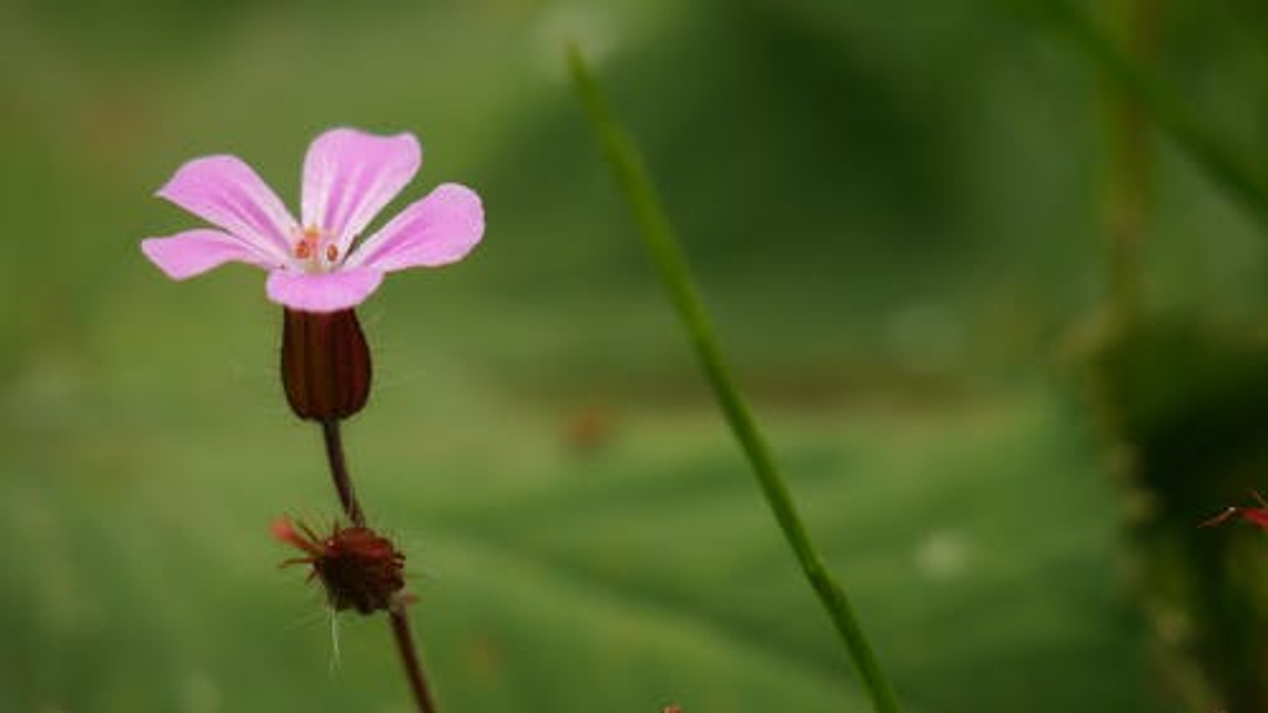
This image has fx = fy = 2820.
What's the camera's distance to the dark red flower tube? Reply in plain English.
Looking through the camera, the dark red flower tube is about 12.0 cm away.

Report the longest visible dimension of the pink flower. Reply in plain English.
In real life, the pink flower is about 1.5 cm long.

